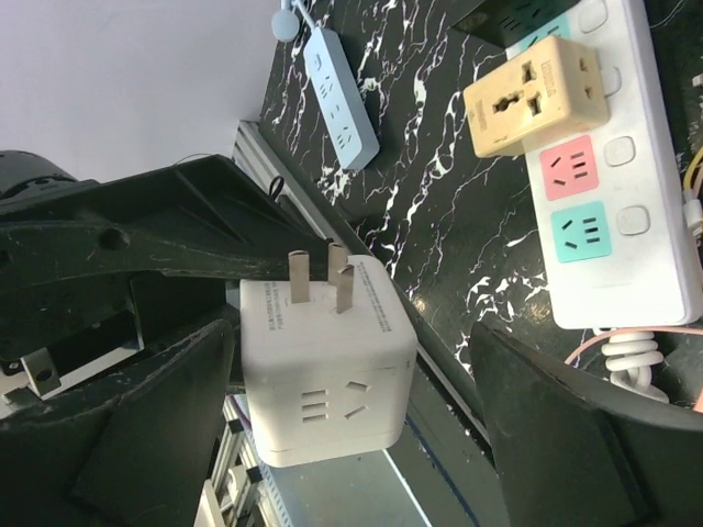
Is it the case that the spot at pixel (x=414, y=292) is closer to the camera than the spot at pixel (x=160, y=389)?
no
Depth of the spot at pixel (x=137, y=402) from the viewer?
81 millimetres
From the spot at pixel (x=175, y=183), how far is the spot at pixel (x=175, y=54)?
569 millimetres
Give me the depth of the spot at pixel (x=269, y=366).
128 millimetres
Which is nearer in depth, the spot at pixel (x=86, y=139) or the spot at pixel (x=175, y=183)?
the spot at pixel (x=175, y=183)
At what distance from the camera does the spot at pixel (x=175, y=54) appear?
632 millimetres
